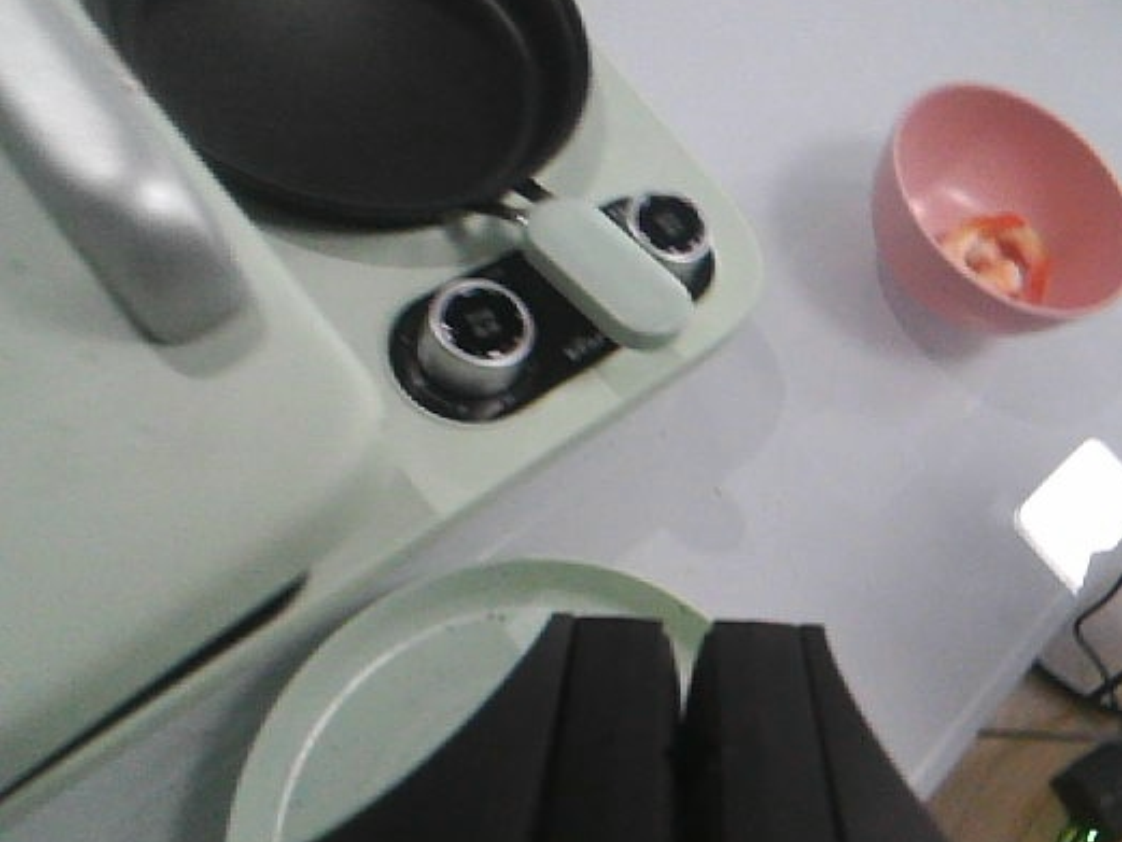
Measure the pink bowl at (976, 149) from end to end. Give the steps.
Actual size ≈ 12.4 cm
Opposite edges: (891, 145), (1116, 295)
Size in the image = √((1116 - 891)² + (295 - 145)²) = 270 px
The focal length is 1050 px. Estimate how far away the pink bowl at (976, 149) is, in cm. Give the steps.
Depth = focal length × actual size / size in the image = 1050 × 12.4 / 270 = 48.2 cm
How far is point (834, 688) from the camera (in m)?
0.10
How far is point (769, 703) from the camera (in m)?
0.10
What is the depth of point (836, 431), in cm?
46.7
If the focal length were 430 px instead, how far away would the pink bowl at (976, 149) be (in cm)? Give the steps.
Depth = focal length × actual size / size in the image = 430 × 12.4 / 270 = 19.7 cm
